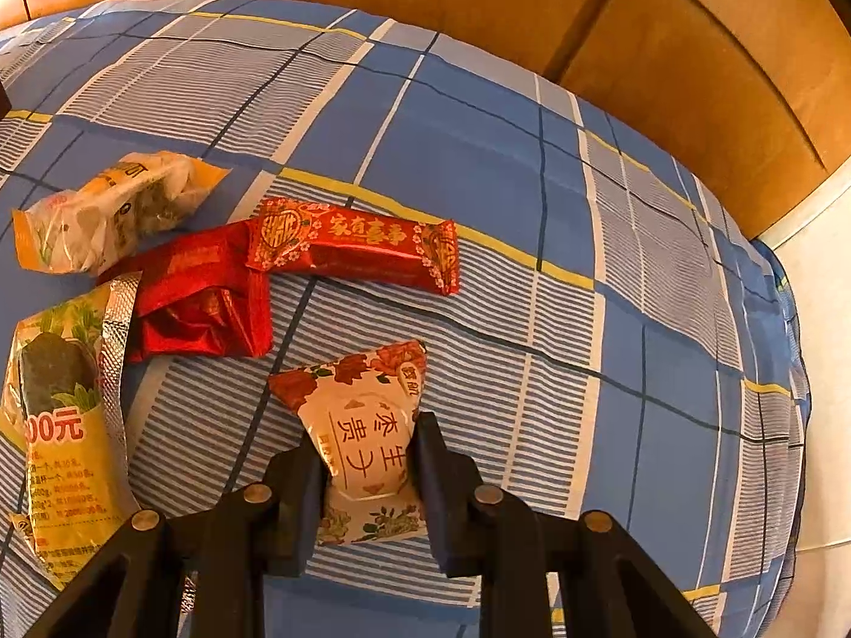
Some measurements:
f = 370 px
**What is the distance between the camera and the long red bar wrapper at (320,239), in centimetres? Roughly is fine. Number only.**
13

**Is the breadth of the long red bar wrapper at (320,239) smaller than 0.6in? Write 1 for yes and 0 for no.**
0

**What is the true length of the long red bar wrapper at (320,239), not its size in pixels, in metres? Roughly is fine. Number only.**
0.08

